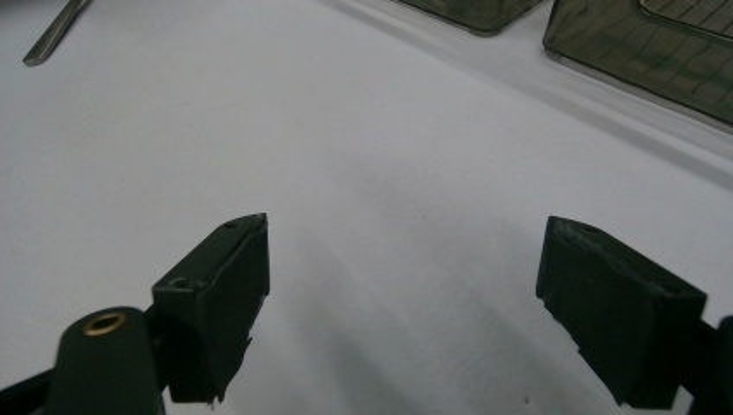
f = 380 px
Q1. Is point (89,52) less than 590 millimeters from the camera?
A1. yes

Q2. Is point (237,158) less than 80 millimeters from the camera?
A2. no

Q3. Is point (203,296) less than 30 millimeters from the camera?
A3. no

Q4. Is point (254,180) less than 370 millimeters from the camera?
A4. yes

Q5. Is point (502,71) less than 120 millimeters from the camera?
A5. no

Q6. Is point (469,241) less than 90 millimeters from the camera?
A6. no

